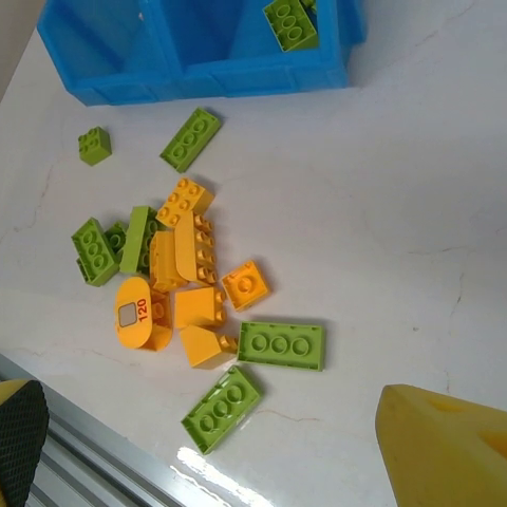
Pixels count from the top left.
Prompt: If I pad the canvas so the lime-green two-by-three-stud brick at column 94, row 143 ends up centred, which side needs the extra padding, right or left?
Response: Left.

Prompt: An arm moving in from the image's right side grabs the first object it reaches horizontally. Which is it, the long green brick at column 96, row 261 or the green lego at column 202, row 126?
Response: The green lego.

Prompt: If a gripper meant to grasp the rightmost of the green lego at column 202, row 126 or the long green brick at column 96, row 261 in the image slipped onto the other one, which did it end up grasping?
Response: The long green brick.

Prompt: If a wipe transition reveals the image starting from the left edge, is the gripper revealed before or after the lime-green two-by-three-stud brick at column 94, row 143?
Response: After.

